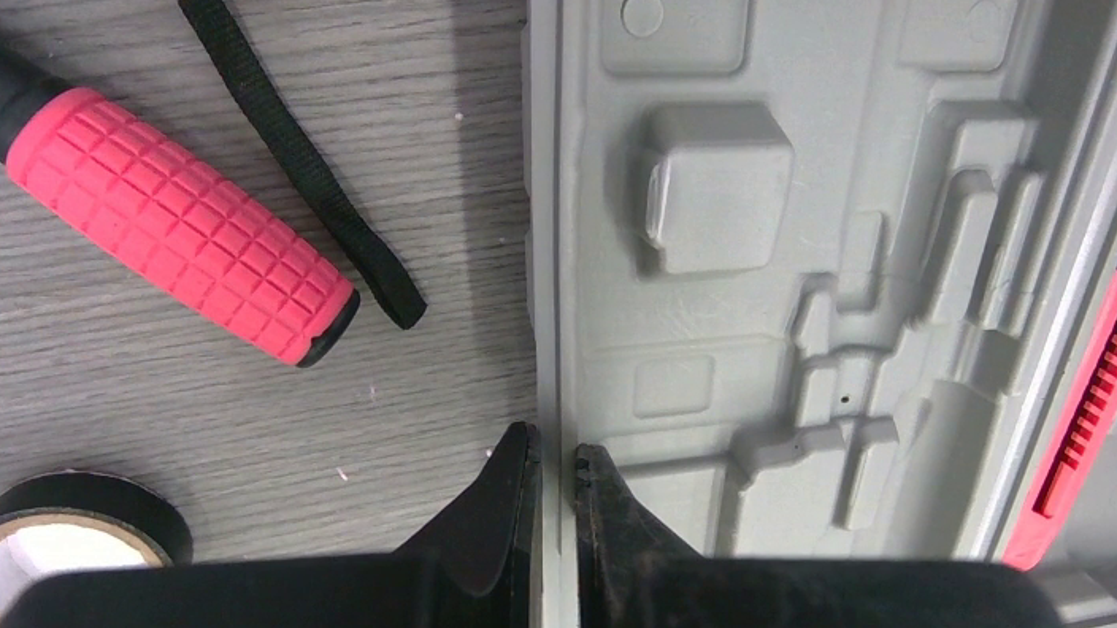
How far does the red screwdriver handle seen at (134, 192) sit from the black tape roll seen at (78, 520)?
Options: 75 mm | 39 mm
75 mm
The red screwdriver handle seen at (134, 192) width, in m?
0.021 m
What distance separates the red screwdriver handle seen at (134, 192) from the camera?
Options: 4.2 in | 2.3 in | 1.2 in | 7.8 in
4.2 in
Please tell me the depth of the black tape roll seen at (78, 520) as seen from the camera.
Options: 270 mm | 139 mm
139 mm
